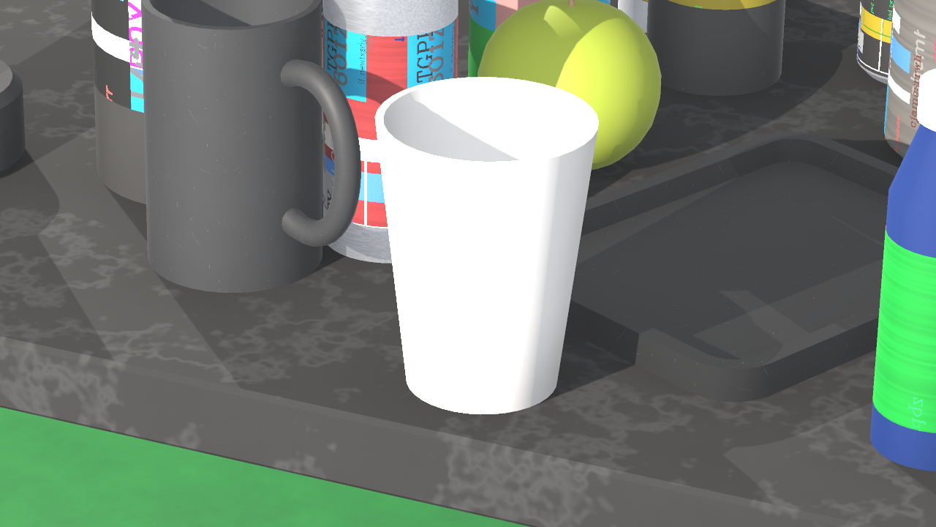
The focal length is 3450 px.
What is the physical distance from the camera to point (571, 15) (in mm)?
1393

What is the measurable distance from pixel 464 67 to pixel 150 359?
1.010 feet

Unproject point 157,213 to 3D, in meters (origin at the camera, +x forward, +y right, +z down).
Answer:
(1.317, -0.118, -0.019)

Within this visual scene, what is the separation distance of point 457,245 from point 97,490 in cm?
138.8

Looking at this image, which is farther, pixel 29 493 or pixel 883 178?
pixel 29 493

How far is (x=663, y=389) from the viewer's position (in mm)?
1250

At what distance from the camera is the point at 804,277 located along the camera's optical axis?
4.359 feet

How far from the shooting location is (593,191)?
1405 mm

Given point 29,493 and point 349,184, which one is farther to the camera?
point 29,493

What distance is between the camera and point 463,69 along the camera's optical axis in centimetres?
152.1

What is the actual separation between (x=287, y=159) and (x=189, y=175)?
0.037 m

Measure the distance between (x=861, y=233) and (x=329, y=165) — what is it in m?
0.212

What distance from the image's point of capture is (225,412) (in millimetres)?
1249

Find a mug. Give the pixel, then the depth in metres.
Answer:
(241, 143), 1.289 metres

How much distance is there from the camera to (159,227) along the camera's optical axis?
131.8 centimetres

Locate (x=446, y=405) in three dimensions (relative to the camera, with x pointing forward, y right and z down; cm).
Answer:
(123.1, -0.8, 5.1)

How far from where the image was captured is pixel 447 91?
4.073ft

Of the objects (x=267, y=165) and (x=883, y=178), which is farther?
(x=883, y=178)
